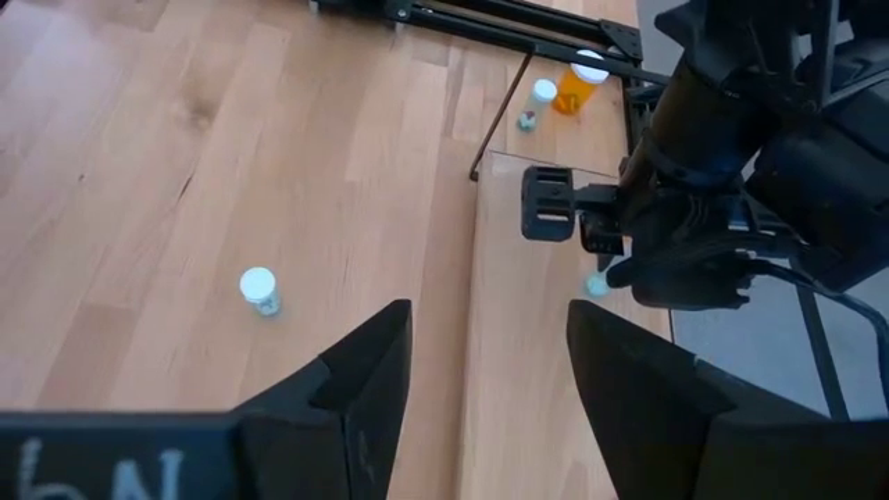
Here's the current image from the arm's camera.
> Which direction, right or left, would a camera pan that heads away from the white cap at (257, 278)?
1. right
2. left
1.
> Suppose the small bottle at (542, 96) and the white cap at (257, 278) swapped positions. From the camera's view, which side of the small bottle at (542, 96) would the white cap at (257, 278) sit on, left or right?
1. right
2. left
1.
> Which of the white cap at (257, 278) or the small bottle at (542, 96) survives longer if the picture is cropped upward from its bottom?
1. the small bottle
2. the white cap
1.
